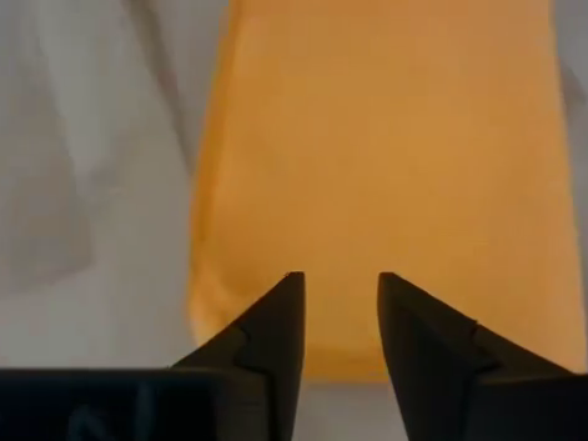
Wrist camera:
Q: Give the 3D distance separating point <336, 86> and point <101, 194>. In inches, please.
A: 4.5 inches.
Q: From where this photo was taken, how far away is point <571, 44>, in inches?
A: 7.7 inches.
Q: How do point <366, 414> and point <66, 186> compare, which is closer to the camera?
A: Point <366, 414>.
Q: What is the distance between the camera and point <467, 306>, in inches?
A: 6.2 inches.
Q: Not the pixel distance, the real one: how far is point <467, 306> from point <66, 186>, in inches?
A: 6.9 inches.
